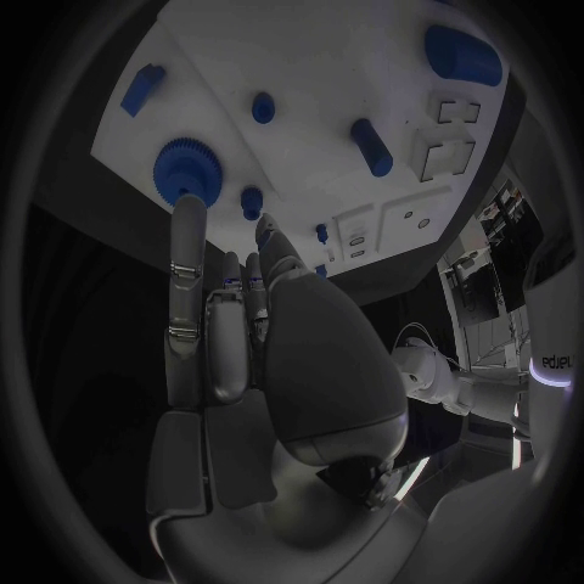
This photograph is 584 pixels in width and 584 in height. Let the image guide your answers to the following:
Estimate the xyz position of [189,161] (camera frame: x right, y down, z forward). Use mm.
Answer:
(-74, -78, 95)

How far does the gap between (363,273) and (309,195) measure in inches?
10.40

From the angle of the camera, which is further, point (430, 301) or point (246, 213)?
point (430, 301)

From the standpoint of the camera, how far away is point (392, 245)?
258mm

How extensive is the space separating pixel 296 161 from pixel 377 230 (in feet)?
0.56

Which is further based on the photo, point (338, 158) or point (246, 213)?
point (246, 213)

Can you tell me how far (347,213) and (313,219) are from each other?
1.72 inches

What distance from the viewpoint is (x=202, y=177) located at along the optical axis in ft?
0.35

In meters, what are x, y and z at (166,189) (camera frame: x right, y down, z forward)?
(-0.101, -0.068, 0.104)

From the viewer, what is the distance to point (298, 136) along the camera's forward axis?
0.10 m

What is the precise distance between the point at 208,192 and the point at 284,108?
82 mm

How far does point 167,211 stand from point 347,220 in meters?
0.21

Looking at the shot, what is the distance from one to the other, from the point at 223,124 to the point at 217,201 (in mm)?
68

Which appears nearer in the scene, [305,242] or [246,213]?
[246,213]

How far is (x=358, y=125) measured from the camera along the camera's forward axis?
0.284 feet

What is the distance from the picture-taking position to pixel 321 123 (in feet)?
0.29

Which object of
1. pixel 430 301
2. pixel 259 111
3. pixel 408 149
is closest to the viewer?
pixel 259 111

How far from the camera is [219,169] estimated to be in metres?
0.11

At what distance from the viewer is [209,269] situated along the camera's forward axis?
0.863 feet

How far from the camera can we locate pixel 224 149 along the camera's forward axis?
106 mm

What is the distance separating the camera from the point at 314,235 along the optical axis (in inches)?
8.83

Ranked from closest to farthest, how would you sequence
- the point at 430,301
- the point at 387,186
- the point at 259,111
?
the point at 259,111 → the point at 387,186 → the point at 430,301

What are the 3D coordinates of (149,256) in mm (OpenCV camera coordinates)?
(-215, -43, 197)
